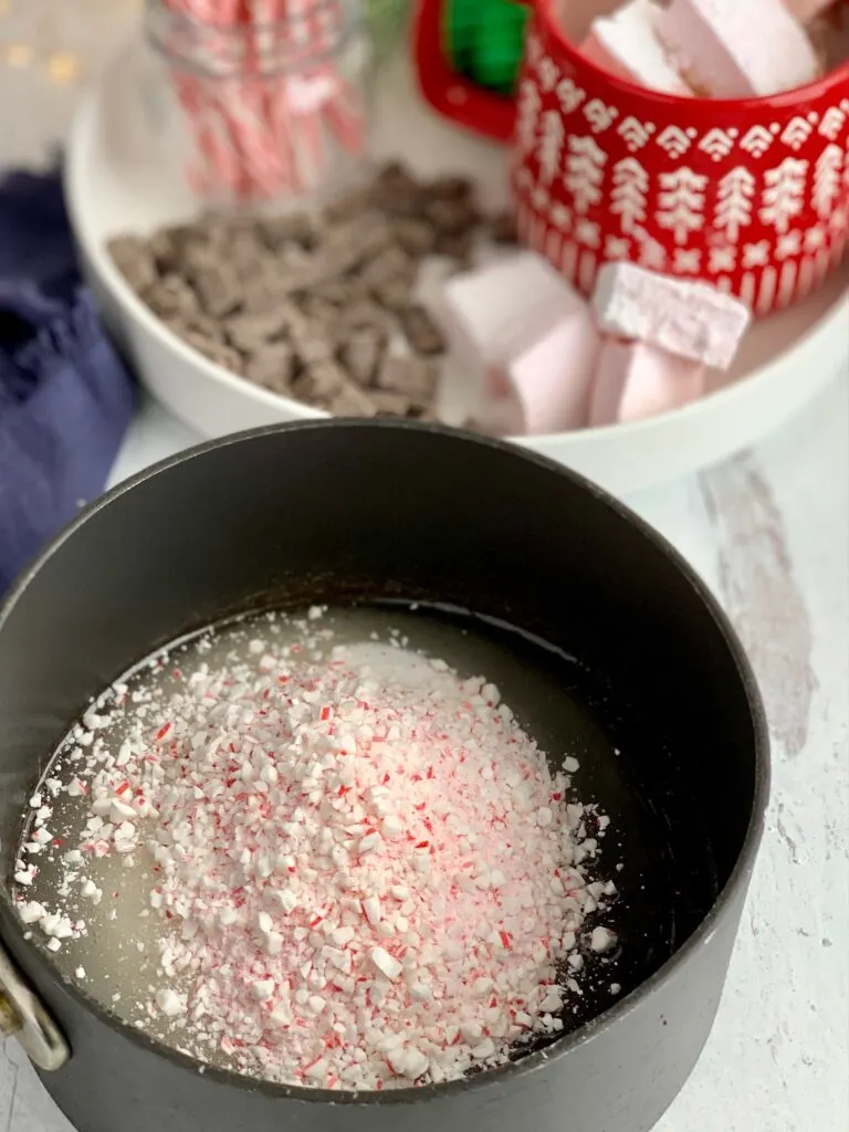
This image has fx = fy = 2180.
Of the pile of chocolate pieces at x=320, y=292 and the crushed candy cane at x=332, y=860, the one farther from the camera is the pile of chocolate pieces.
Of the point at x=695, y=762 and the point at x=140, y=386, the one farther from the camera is the point at x=140, y=386.
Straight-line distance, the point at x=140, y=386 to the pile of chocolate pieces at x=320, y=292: 63 millimeters.
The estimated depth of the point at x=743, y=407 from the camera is 635 millimeters.
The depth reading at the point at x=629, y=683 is 597 millimeters.
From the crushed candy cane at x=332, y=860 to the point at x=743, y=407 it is 196 millimeters.
